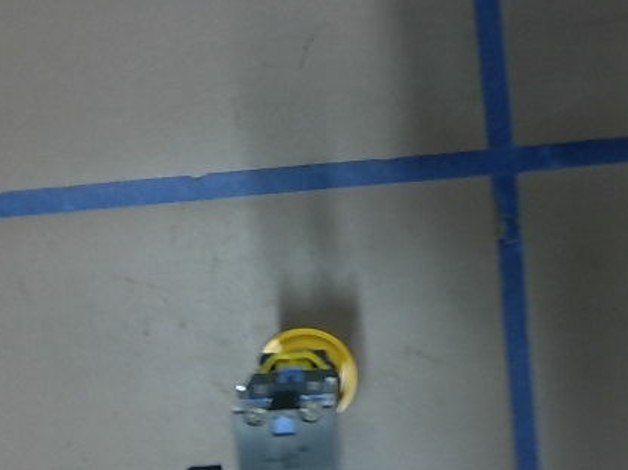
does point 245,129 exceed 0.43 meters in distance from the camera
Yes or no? no
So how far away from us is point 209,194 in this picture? about 0.275 meters
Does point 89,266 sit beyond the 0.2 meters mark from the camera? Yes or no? yes
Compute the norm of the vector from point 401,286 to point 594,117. about 0.099 meters
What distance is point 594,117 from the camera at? about 0.258 meters
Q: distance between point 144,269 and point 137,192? about 0.030 meters
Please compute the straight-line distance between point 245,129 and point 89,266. about 0.082 meters
